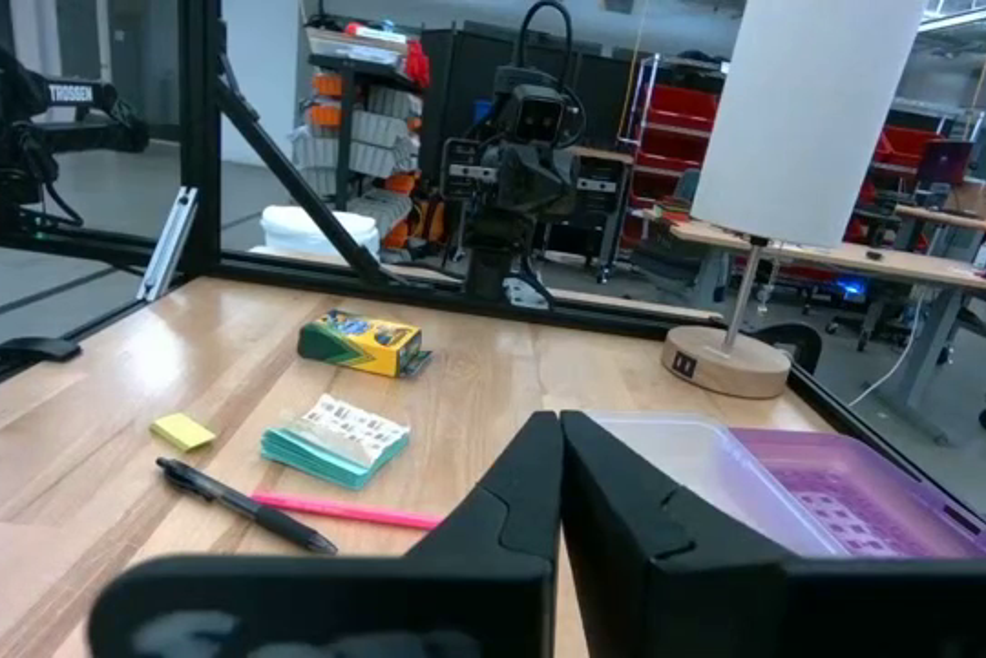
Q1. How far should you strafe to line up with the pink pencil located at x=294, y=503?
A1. My estimate is 13.4 centimetres to the left.

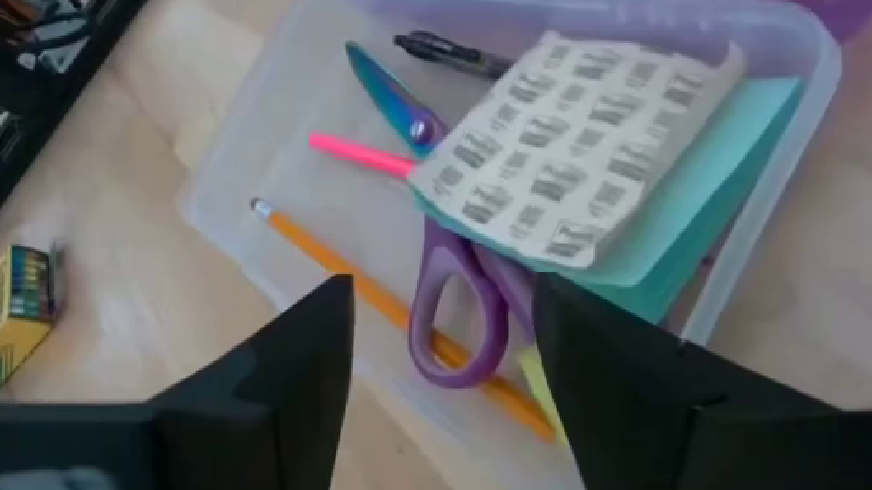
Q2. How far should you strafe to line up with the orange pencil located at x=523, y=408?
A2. My estimate is 2.7 centimetres to the right.

